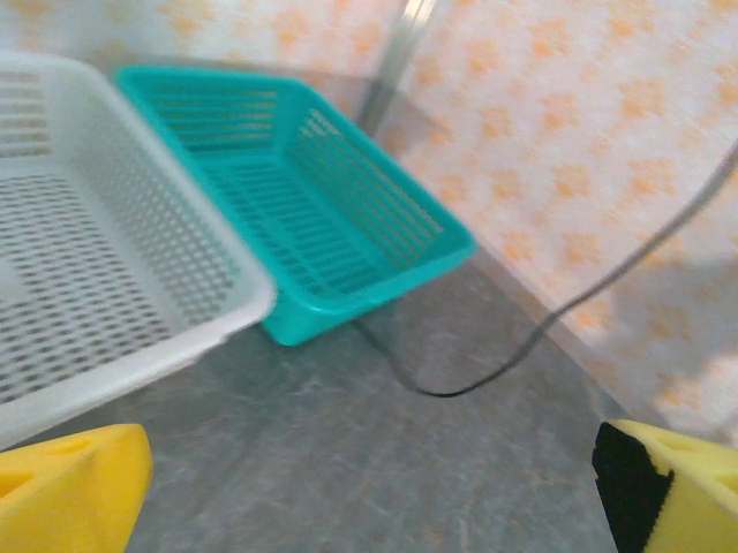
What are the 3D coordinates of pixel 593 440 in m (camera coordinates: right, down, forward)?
(0.263, 0.186, 0.514)

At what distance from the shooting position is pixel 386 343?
1.606ft

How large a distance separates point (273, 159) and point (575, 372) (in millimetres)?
500

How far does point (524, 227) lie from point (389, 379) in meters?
0.352

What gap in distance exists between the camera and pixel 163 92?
48.4 cm

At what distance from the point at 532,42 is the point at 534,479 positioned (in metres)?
0.539

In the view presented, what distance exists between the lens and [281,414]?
1.263 feet

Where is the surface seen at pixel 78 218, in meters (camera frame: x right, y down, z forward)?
(-0.273, -0.057, 0.432)

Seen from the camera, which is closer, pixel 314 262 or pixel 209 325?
pixel 209 325

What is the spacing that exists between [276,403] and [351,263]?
8.41 inches

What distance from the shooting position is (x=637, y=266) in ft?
1.918

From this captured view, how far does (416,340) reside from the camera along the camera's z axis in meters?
0.512

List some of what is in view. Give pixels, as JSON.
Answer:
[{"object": "black cable", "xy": [444, 394]}]

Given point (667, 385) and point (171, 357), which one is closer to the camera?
point (171, 357)

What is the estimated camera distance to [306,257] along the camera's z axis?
52.5 centimetres

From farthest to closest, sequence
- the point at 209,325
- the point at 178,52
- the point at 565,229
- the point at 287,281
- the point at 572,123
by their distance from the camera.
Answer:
the point at 565,229
the point at 572,123
the point at 178,52
the point at 287,281
the point at 209,325

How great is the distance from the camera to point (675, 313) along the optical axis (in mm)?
569

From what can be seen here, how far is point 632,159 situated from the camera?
55.7 centimetres
